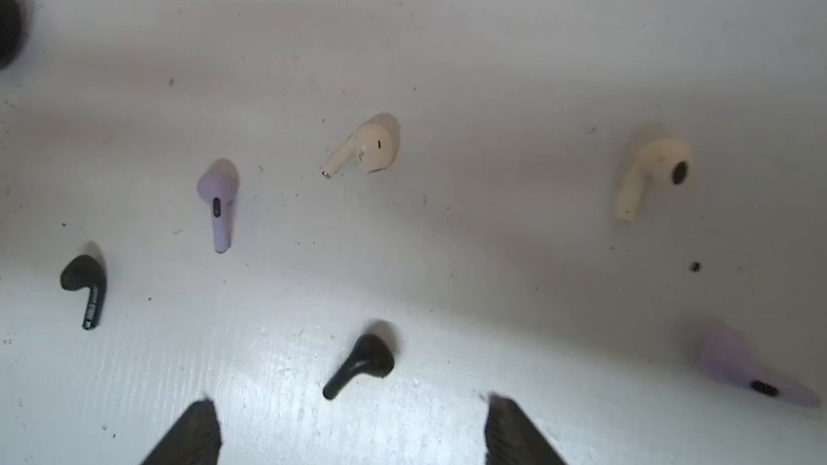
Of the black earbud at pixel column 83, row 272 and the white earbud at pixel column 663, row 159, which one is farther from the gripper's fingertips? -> the black earbud
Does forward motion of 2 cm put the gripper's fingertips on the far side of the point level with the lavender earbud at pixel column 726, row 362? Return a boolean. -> false
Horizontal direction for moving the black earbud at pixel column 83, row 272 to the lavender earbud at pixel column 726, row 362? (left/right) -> right
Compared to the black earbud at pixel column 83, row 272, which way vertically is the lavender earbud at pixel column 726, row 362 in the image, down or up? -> down
